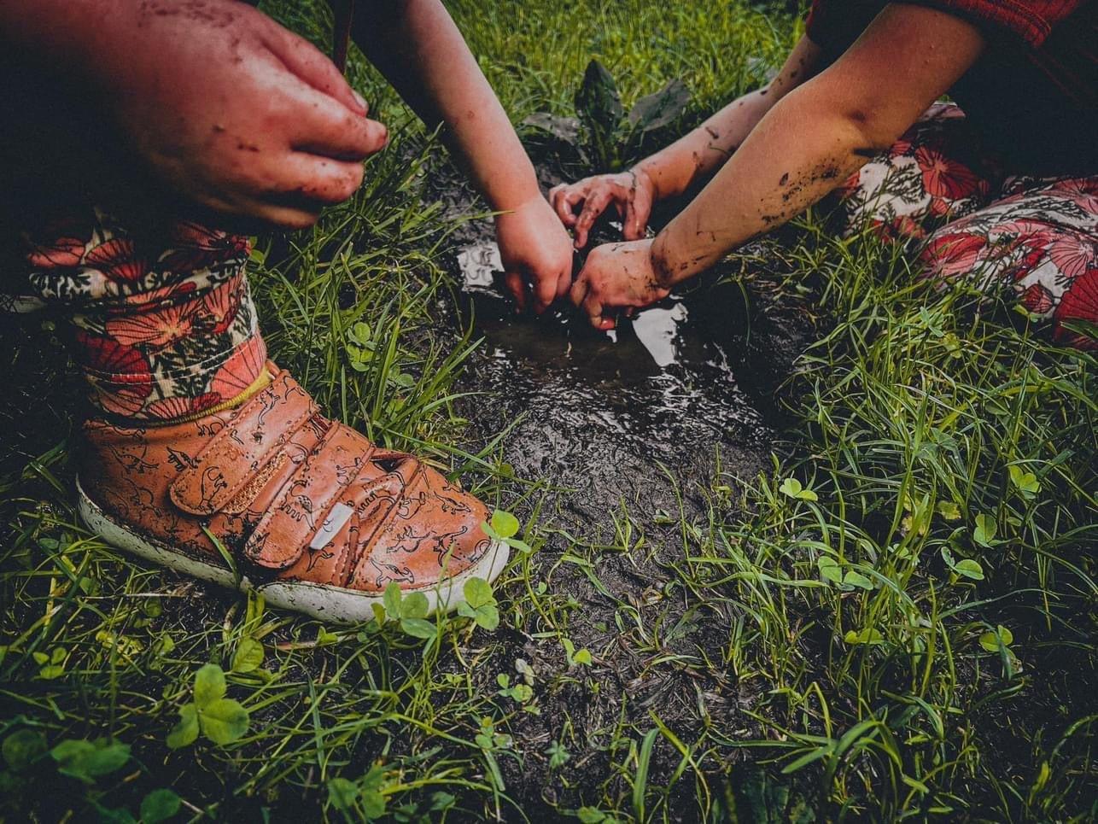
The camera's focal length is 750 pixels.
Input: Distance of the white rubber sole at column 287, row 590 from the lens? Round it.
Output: Around 12 in.
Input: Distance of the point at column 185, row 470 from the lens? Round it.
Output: Around 12 in.
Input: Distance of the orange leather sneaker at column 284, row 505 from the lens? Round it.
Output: Around 12 in.
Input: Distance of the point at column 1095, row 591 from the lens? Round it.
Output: Around 13 in.
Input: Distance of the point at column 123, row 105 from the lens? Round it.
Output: Around 8 in.
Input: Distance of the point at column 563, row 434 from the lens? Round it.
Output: Around 16 in.
